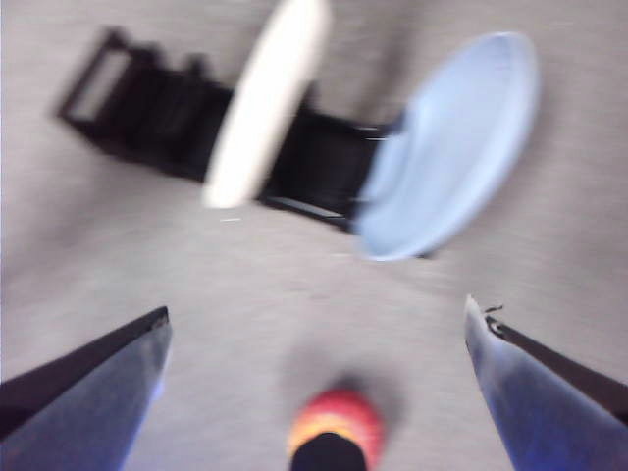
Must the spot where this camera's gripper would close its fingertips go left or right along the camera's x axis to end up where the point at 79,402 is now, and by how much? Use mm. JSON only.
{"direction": "left", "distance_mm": 42}

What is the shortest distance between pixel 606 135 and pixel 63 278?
22.61 inches

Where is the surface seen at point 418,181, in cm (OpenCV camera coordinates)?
(8.6, -4.7, 39.4)

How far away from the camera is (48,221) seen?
49.1cm

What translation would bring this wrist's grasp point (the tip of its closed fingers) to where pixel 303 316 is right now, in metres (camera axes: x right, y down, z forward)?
(-0.017, 0.053, 0.291)

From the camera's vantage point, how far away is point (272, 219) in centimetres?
46.1

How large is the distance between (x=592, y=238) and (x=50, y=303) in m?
0.538

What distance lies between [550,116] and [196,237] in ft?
1.271

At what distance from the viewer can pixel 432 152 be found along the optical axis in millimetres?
398

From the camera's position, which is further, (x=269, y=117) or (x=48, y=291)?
(x=48, y=291)

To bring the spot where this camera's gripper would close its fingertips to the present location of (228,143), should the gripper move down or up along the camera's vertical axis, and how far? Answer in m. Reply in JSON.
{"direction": "up", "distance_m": 0.090}

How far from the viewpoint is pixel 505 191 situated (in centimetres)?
43.9

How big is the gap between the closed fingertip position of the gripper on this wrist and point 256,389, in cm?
5.1

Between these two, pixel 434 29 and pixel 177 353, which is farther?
pixel 434 29

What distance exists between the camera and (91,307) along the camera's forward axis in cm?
45.1

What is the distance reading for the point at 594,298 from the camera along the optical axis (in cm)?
39.8

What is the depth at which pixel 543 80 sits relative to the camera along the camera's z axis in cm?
47.1

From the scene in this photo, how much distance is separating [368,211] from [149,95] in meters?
0.282

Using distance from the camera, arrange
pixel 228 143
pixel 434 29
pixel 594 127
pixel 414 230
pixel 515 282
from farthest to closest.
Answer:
pixel 434 29 → pixel 594 127 → pixel 515 282 → pixel 414 230 → pixel 228 143

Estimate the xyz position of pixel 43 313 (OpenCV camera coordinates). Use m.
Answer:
(-0.285, 0.081, 0.455)

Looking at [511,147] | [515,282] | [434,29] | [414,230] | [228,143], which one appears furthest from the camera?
[434,29]

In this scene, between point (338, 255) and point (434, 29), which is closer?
point (338, 255)

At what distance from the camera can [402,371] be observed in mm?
400

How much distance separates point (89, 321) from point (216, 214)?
0.538 ft

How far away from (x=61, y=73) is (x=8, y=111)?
0.080 metres

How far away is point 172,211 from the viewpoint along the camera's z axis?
47.7cm

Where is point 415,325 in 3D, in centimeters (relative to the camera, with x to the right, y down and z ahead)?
(8.7, 8.5, 41.1)
